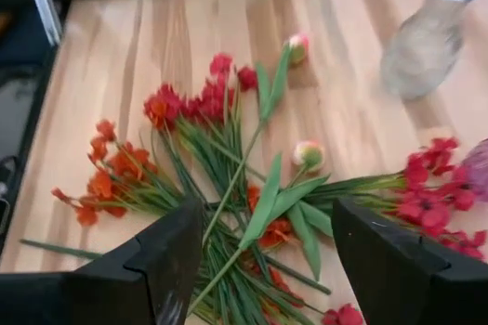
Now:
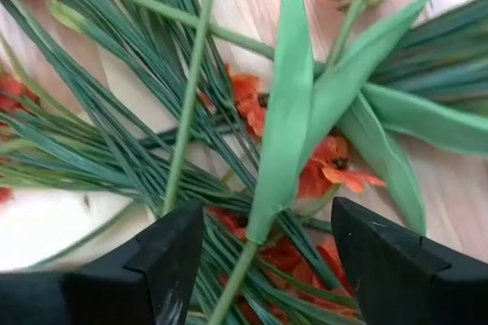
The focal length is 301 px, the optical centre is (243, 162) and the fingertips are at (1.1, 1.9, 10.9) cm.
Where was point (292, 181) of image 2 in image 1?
[262, 231]
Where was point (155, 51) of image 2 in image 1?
[219, 169]
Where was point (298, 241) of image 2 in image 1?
[259, 259]
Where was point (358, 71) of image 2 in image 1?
[295, 194]
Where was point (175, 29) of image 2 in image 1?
[230, 162]
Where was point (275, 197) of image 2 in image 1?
[252, 234]
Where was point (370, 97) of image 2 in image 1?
[301, 206]
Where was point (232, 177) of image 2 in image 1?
[238, 230]
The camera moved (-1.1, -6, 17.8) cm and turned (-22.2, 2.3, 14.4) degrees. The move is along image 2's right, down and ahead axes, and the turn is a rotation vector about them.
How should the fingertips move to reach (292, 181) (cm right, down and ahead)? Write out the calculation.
In image 1: (262, 231)
Lens distortion: small
Corrected for the turn = (262, 231) rotated by (22.2, -2.3, -14.4) degrees = (251, 109)
Disparity in y = 109 - 181 = -72 px
Pixels from centre = 109 - 162 = -53 px
Depth = (focal length · move down - pixels from centre · move ahead) / disparity = (301 · (-6) - (-53) · 17.8) / (-72) = (-1806 - (-943.4)) / (-72) = -862.6 / (-72) = 12.0 cm
Right of the camera = (x - centre x) · depth / focal length = (292 - 243) · 12.0 / 301 = 2.0 cm
Down from the camera = (y - centre y) · depth / focal length = (181 - 162) · 12.0 / 301 = 0.8 cm
Offset = (right, down, depth) - fingertips = (2.0, 0.8, 12.0) - (1.1, 1.9, 10.9) = (0.9, -1.1, 1.1) cm
Between the fingers? maybe
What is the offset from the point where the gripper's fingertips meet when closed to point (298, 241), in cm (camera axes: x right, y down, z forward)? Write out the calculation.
In image 1: (259, 259)
Lens distortion: small
Corrected for the turn = (259, 259) rotated by (22.2, -2.3, -14.4) degrees = (255, 135)
Disparity in y = 135 - 241 = -106 px
Pixels from centre = 135 - 162 = -27 px
Depth = (focal length · move down - pixels from centre · move ahead) / disparity = (301 · (-6) - (-27) · 17.8) / (-106) = (-1806 - (-480.6)) / (-106) = -1325.4 / (-106) = 12.5 cm
Right of the camera = (x - centre x) · depth / focal length = (298 - 243) · 12.5 / 301 = 2.3 cm
Down from the camera = (y - centre y) · depth / focal length = (241 - 162) · 12.5 / 301 = 3.3 cm
Offset = (right, down, depth) - fingertips = (2.3, 3.3, 12.5) - (1.1, 1.9, 10.9) = (1.2, 1.4, 1.6) cm
Between the fingers? no
